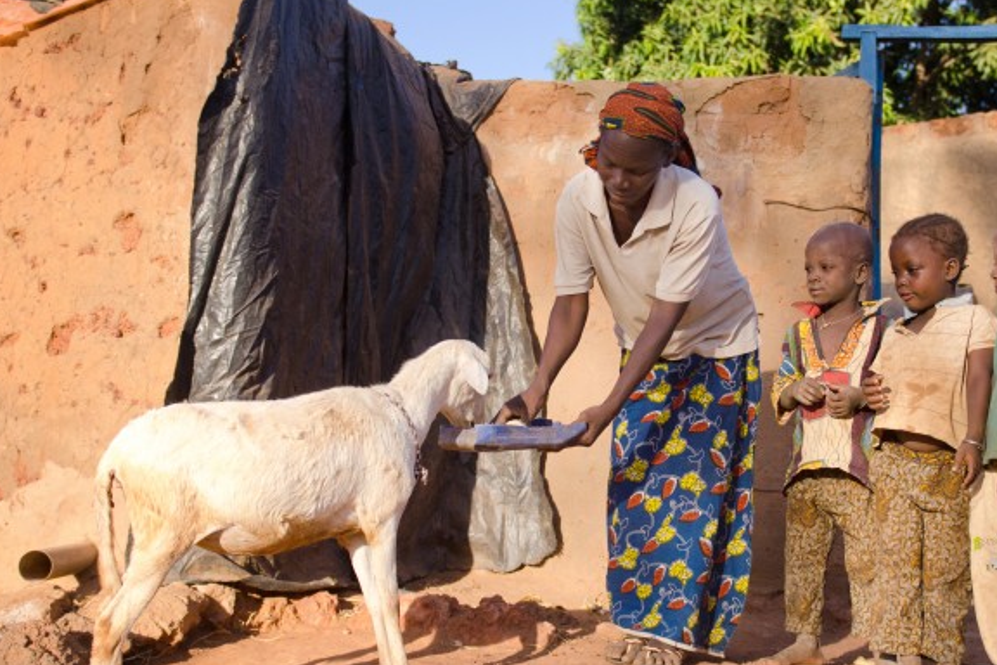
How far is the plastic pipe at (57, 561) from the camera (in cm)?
473.0
